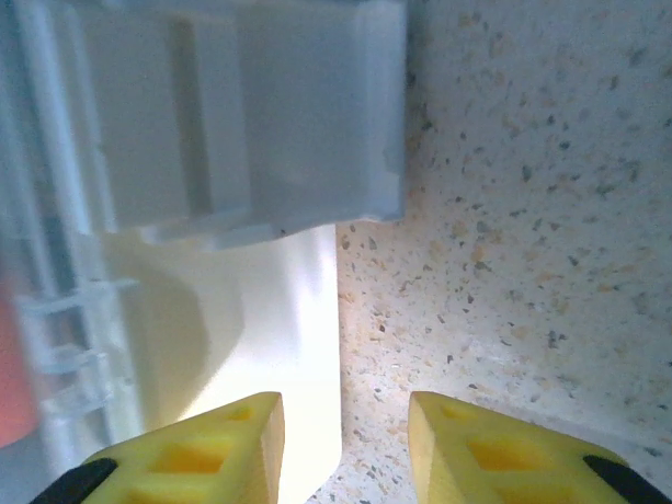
<question>Need the closer of the spot at (385, 41) and the spot at (158, 437) to the camera.</question>
<answer>The spot at (158, 437).</answer>
<question>For this image, determine the depth of the spot at (144, 115).</question>
<answer>~0.070 meters.</answer>
<question>Pick the farther one: the spot at (92, 58) or the spot at (356, 247).</question>
<answer>The spot at (356, 247).</answer>
<question>Could you estimate how far the spot at (657, 44) is from the camera?</question>
<answer>~0.071 meters.</answer>
